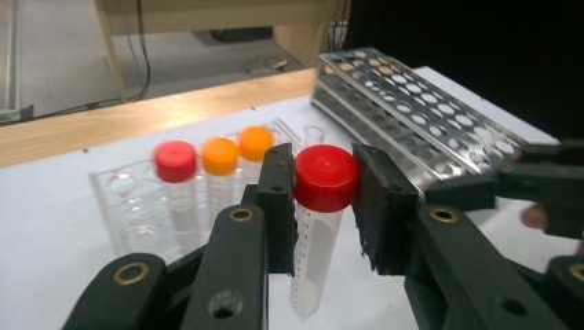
### Teleop here, how wide is the orange cap located at (256, 136) so I can set the jaws? In metres, please. Number only.
0.018

### What distance is the red cap located at (327, 168) from the camera at? In metres, please. Number only.
0.104

### how far away is the orange cap located at (256, 136) from the camera in this shot
In metres, please. Number only.
0.174

